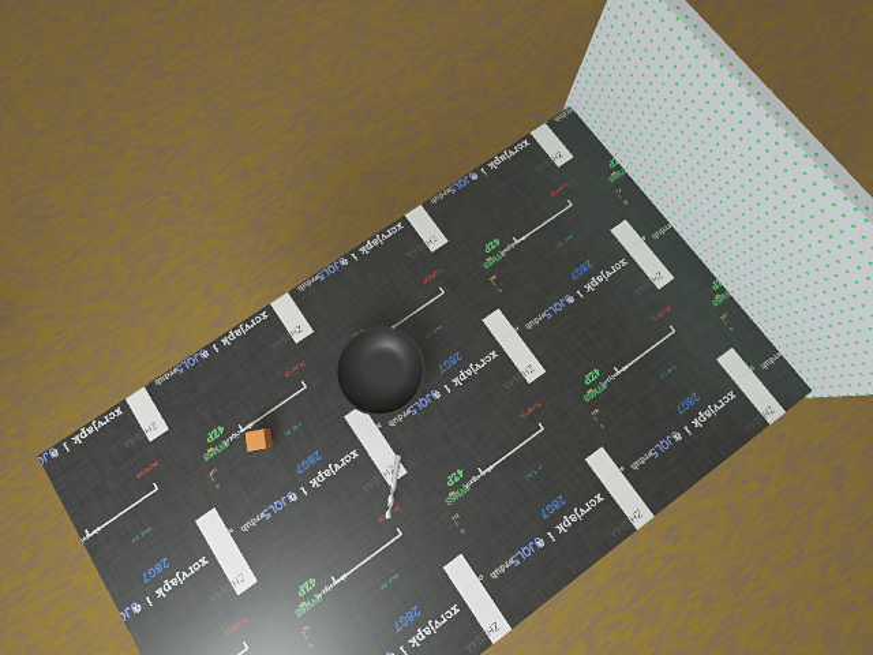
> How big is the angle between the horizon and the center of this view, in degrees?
79 degrees
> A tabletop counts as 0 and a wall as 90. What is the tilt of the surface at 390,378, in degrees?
0 degrees
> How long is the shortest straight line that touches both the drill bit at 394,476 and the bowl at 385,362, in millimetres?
59 mm
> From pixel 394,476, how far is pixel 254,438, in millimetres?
198 mm
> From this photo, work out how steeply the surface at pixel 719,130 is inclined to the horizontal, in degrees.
90 degrees
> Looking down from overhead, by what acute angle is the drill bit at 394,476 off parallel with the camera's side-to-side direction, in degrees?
81 degrees
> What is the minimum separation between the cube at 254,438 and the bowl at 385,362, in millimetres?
114 mm
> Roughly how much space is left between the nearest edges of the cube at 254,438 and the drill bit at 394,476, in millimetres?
173 mm
